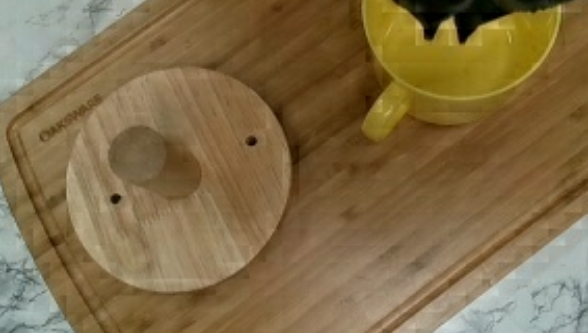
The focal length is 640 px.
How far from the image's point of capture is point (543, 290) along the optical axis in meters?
0.405

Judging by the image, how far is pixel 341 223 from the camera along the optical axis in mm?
412

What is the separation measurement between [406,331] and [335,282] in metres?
0.053

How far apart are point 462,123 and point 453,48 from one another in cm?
5.0

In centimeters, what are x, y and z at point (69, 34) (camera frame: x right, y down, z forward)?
(-16.4, -9.7, 47.7)

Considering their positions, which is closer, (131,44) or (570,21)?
(570,21)

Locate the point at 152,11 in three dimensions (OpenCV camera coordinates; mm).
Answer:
(-101, -111, 461)

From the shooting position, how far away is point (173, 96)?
41.4 centimetres

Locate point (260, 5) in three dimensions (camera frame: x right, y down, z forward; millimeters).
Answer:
(-23, -113, 449)

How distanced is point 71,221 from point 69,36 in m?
0.147

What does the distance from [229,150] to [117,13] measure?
0.504 ft

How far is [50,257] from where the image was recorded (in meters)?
0.435

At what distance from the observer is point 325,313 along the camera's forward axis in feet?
1.325

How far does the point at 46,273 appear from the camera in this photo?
434mm

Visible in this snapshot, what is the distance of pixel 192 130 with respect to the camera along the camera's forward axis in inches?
16.04

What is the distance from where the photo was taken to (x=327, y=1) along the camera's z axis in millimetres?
442

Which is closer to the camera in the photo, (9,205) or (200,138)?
(200,138)

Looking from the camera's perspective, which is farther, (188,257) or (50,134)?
(50,134)

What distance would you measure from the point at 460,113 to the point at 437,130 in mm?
41

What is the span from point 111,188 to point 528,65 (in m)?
0.264

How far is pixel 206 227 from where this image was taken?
39.6cm
